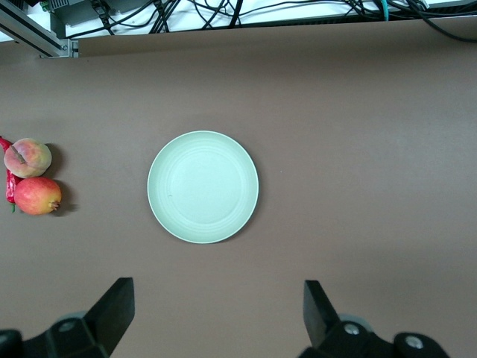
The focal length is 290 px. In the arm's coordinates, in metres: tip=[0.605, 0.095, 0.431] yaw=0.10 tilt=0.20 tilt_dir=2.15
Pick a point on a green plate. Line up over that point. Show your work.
Green plate: pixel (203, 180)
Spot straight below the gripper: (252, 221)
Offset right in the picture ≈ -0.102 m
Offset up in the picture ≈ 0.084 m
Picture right, in the arm's axes = (cos(yaw), sin(yaw)) = (cos(0.10), sin(0.10)) = (0.995, 0.100)
Picture up, in the arm's axes = (-sin(yaw), cos(yaw)) = (-0.100, 0.995)
Move = offset right · picture right + offset up · picture up = -0.102 · (0.995, 0.100) + 0.084 · (-0.100, 0.995) = (-0.110, 0.073) m
Goal = tip + move = (0.605, 0.095) + (-0.110, 0.073) = (0.495, 0.168) m
Distance to move = √((-0.110)² + 0.073²) = 0.132 m
Lined up before moving (within 0.02 m)? 0.132 ≥ 0.02, so no
